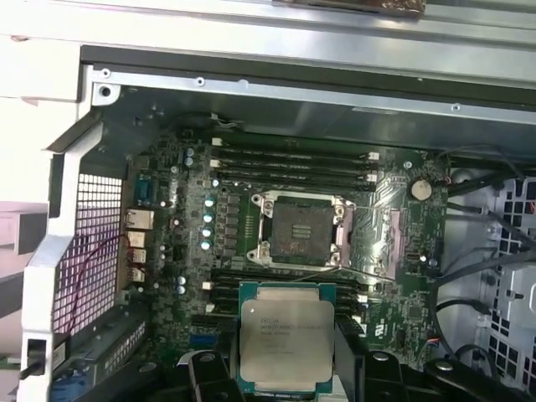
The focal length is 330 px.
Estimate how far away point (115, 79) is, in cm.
17.6
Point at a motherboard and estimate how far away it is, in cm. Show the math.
Position in the image: (235, 207)
Edges: (131, 246), (442, 247)
Span in pixels = sqrt((442 - 131)^2 + (247 - 246)^2) = 311 px
Real span: about 30.1 cm
Distance from the camera = focal length * real span / span in pixels = 330 * 30.1 / 311 = 31.9 cm
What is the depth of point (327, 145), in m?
0.328
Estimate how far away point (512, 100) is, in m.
0.180
